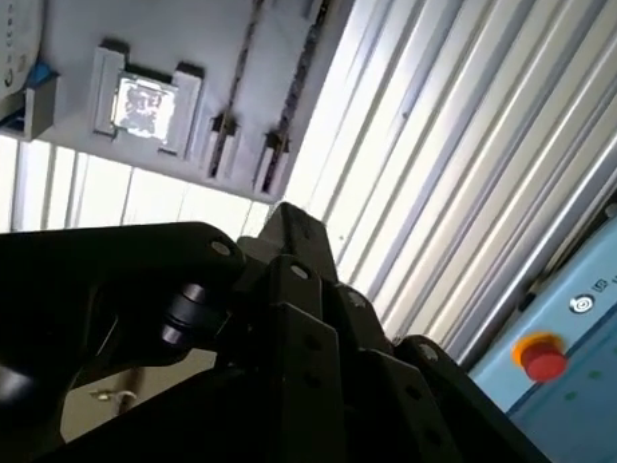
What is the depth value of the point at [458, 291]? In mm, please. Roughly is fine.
422
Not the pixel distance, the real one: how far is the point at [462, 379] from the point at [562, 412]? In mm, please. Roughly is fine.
399
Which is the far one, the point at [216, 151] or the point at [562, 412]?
point at [562, 412]
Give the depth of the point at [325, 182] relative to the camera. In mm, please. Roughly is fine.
373
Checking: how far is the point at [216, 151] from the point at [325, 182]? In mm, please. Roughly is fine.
84
